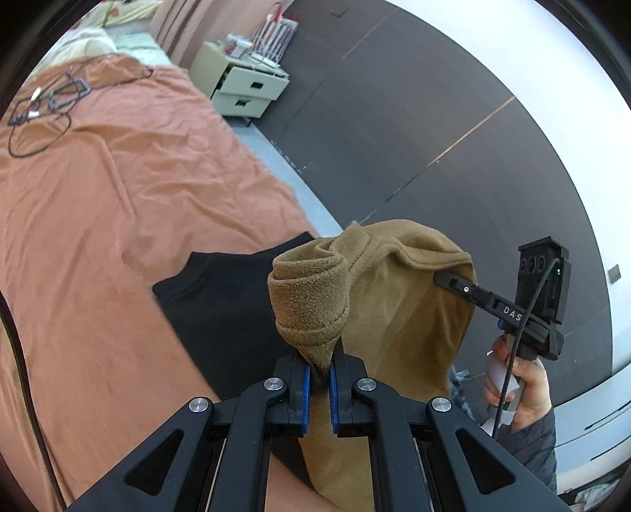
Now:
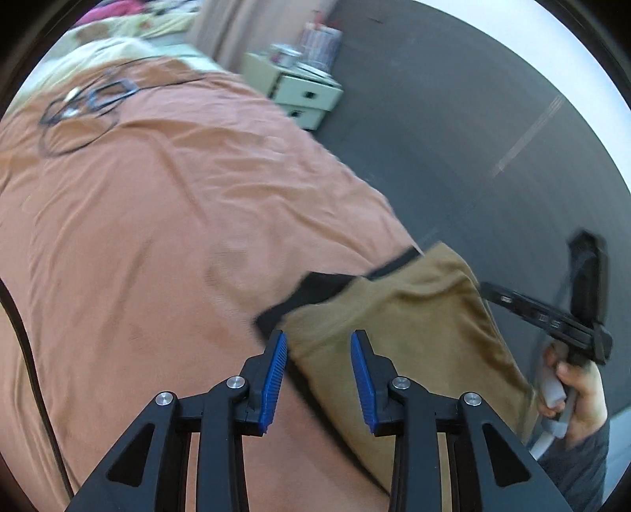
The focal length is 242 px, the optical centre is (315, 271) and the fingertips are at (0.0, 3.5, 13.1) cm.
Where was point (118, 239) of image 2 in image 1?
[67, 231]
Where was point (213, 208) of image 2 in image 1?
[135, 203]
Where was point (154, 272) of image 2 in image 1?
[90, 255]
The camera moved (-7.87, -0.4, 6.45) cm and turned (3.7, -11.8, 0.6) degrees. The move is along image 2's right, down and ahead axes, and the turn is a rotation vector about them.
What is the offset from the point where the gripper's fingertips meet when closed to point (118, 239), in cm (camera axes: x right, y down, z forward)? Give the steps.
Same point in image 1: (67, 231)
Lens distortion: too large to triangulate
Depth ~ 17.0 cm
Right of the camera ~ -18.5 cm
Down from the camera ~ -3.1 cm
Offset = (right, down, depth) - fingertips = (-18.5, -3.1, 17.0) - (0.0, 3.5, 13.1) = (-18.5, -6.6, 3.9) cm
Would closing now pinch that exact spot? no
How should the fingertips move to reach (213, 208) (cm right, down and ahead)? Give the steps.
Same point in image 1: (135, 203)
Lens distortion: too large to triangulate
Depth ~ 23.2 cm
Right of the camera ~ -10.8 cm
Down from the camera ~ -6.7 cm
Offset = (right, down, depth) - fingertips = (-10.8, -6.7, 23.2) - (0.0, 3.5, 13.1) = (-10.8, -10.2, 10.1) cm
Would closing now pinch that exact spot? no
